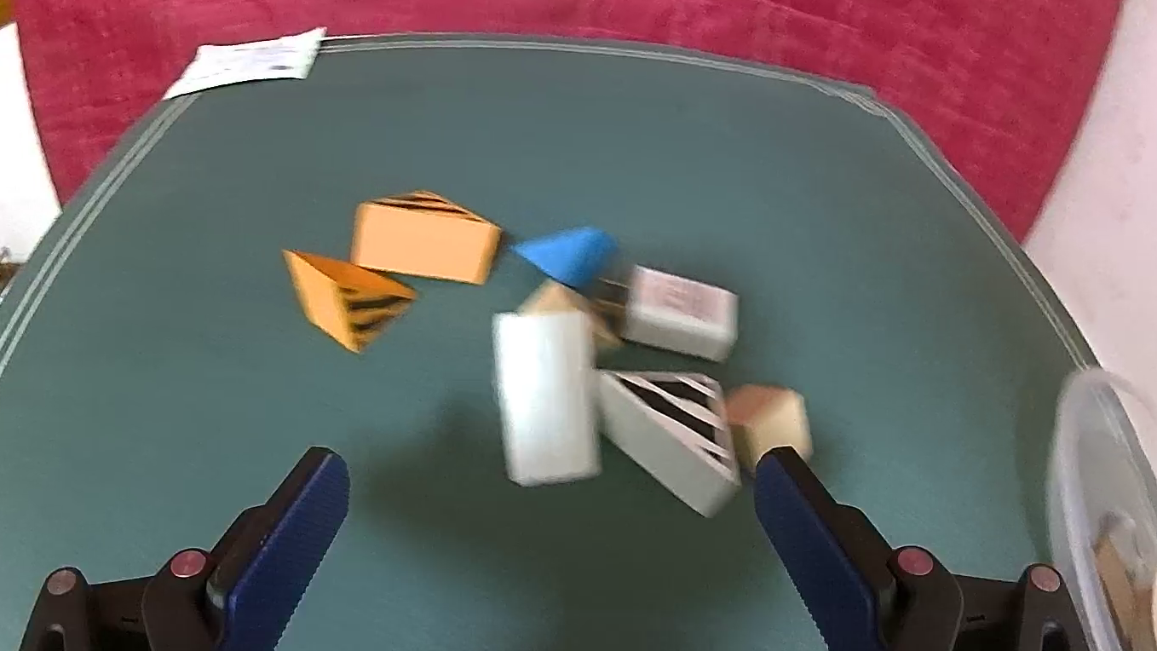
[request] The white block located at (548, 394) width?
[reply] It measures about 3.4 cm.
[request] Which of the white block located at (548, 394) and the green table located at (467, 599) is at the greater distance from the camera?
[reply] The white block, I'd say.
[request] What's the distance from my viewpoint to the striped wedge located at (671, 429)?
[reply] 16.4 cm from the camera.
